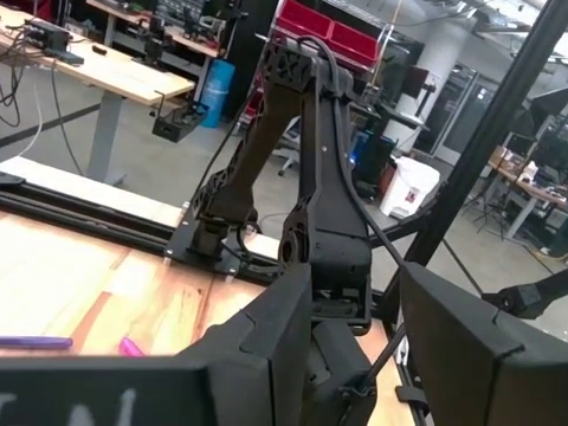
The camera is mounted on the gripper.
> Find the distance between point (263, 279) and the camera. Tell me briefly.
Roughly 0.702 m from the viewpoint.
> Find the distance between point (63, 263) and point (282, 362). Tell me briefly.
My estimate is 0.608 m.
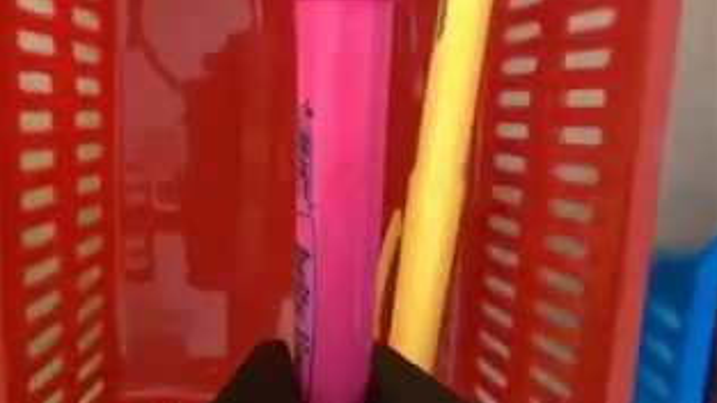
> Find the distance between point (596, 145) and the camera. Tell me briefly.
Roughly 0.136 m from the viewpoint.
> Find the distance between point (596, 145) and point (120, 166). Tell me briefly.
My estimate is 0.102 m.
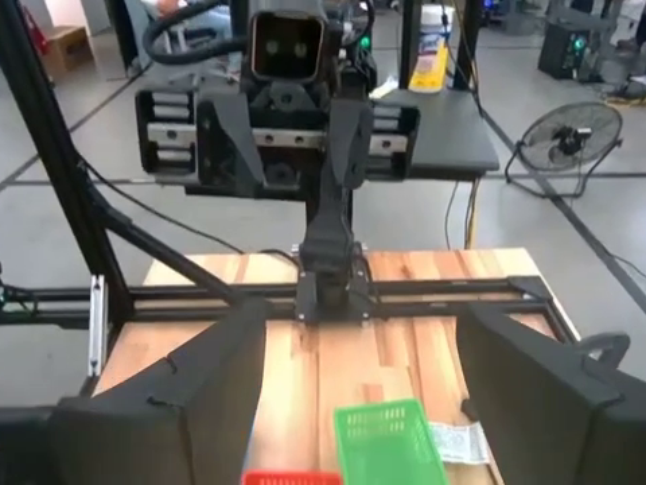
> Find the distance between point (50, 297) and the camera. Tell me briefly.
Roughly 0.775 m from the viewpoint.
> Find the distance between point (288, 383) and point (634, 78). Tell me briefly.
My estimate is 4.720 m.
